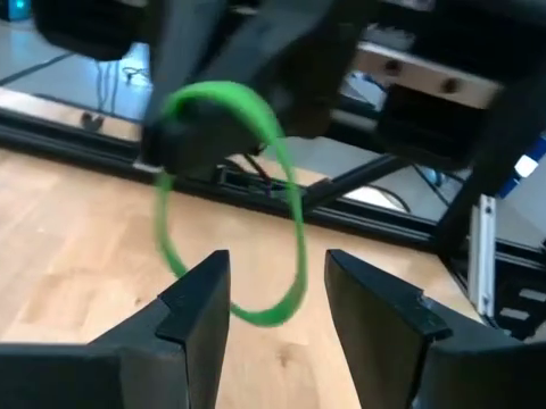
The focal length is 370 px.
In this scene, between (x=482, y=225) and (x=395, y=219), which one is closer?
(x=482, y=225)

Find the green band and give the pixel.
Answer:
(230, 205)

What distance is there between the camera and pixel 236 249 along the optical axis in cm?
40.3

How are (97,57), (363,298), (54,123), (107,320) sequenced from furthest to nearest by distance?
(54,123)
(107,320)
(97,57)
(363,298)

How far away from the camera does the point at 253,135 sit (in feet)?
0.340

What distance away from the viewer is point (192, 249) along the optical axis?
38.0 centimetres

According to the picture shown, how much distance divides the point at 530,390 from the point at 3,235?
0.377 m

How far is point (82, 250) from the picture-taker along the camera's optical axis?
326 millimetres

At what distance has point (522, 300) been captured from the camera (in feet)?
1.928

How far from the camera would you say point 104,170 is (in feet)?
1.438

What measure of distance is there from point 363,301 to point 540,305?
657mm

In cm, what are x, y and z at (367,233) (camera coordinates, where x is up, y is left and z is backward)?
(-4.0, -12.9, -51.8)

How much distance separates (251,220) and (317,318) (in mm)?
155

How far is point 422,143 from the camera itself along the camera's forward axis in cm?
14.7

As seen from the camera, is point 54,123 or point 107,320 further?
point 54,123

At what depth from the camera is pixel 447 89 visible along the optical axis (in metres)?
0.132

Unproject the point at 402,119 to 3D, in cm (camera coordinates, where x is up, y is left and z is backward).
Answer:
(3.4, -5.1, -15.2)

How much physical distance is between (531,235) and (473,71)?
11.767 ft
